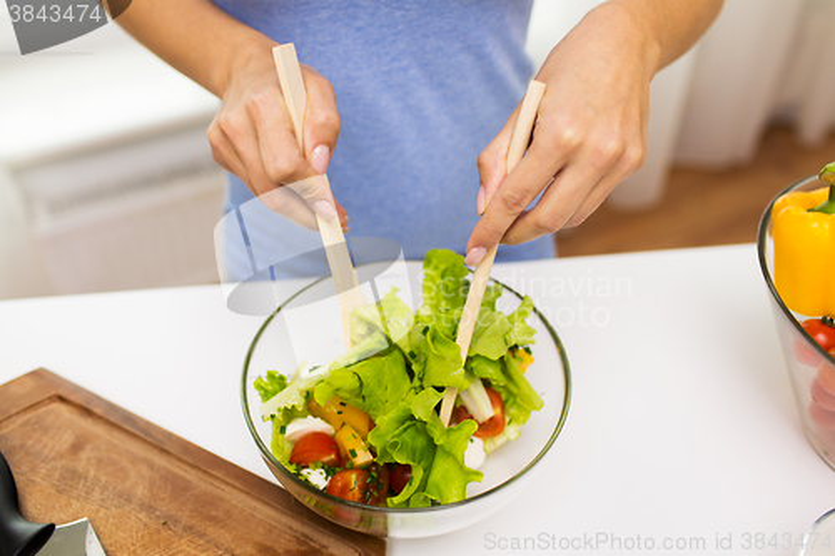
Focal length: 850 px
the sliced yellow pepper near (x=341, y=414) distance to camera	24.3 inches
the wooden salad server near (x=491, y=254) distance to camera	23.0 inches
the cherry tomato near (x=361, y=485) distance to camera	23.0 inches
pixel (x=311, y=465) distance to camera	23.2 inches
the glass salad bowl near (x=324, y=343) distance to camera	26.1 inches
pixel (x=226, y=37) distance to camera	27.7 inches
